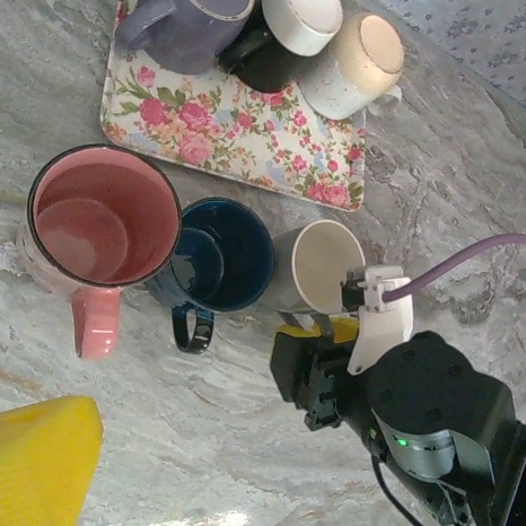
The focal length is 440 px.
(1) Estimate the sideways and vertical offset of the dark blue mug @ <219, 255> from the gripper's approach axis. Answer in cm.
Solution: left: 9.5, then down: 10.9
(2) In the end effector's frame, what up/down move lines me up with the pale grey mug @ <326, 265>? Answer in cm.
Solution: down: 11.5
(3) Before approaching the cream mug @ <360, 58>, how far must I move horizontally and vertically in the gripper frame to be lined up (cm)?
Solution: right: 4.0, then up: 6.0
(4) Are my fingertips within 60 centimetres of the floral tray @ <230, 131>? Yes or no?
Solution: Yes
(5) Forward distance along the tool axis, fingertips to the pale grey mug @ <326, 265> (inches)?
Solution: 11.8
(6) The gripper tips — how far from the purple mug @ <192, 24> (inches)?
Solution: 14.5
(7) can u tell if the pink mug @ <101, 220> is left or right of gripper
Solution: left
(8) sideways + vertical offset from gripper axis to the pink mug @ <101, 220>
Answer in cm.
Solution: left: 17.8, then down: 5.7
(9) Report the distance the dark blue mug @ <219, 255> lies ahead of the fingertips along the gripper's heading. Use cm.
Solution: 30.9
